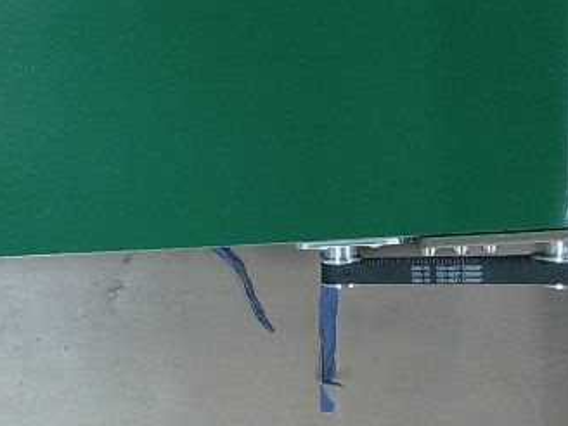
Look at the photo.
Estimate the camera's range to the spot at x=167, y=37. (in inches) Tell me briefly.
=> The distance between the lens and the spot at x=167, y=37 is 14 inches.
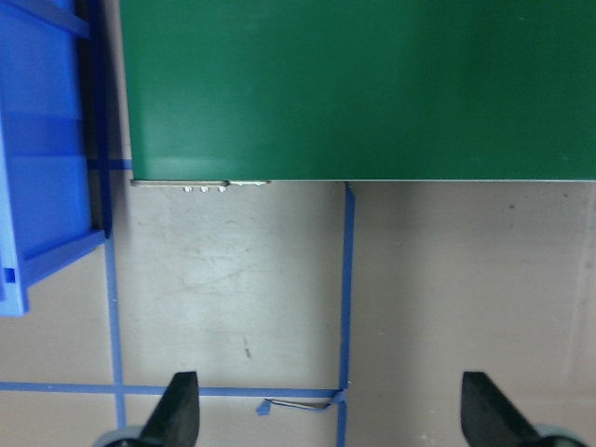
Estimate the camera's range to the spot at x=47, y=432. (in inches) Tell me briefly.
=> The distance between the lens and the spot at x=47, y=432 is 18 inches.
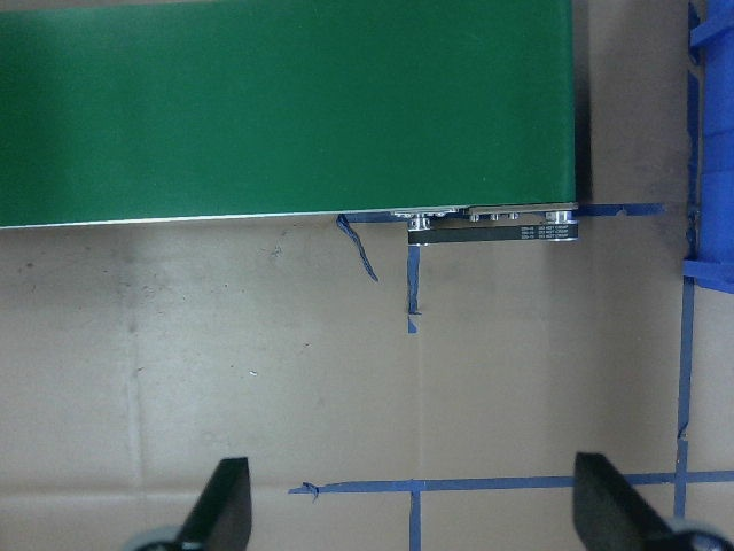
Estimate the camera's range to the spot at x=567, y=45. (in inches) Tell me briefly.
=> The distance between the lens and the spot at x=567, y=45 is 15 inches.
